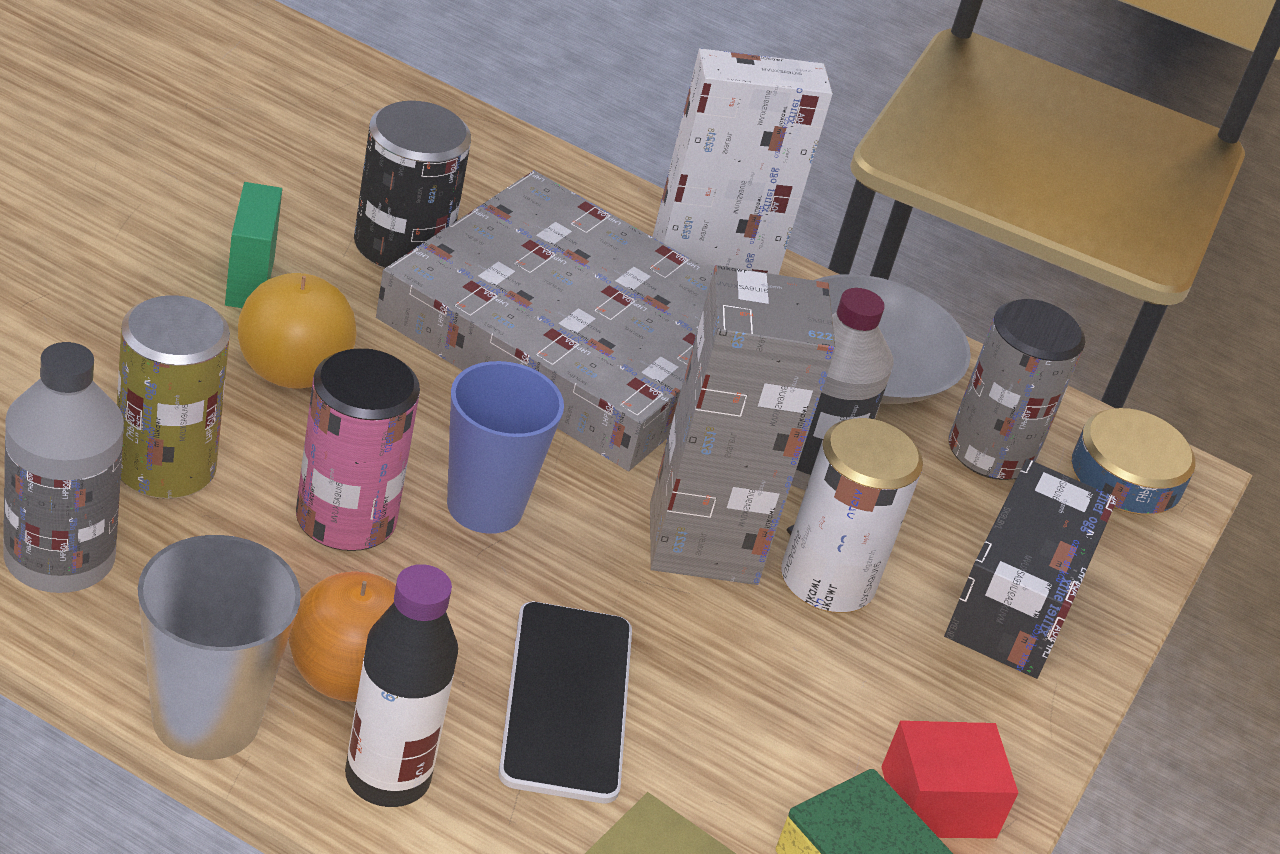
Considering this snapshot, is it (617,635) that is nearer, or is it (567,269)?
(617,635)

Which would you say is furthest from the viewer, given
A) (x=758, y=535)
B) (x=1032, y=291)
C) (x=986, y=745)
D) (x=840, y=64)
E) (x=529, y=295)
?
(x=840, y=64)

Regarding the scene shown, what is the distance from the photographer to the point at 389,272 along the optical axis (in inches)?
62.86

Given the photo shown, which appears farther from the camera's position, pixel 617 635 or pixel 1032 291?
pixel 1032 291

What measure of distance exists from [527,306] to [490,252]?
0.209 ft

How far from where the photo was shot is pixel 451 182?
5.342 feet

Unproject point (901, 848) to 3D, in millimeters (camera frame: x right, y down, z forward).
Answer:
(151, 244, 1299)

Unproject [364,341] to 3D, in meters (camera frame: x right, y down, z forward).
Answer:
(-0.197, -0.061, 1.606)

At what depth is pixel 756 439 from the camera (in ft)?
4.630

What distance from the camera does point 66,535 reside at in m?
1.341

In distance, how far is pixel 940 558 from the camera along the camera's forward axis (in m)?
1.553

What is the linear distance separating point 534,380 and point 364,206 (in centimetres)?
26.2

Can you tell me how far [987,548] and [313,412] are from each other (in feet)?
1.455

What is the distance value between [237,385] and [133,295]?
0.381 feet

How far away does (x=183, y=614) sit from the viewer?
51.33 inches

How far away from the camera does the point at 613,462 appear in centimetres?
156.1

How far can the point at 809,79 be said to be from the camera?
1.623 meters
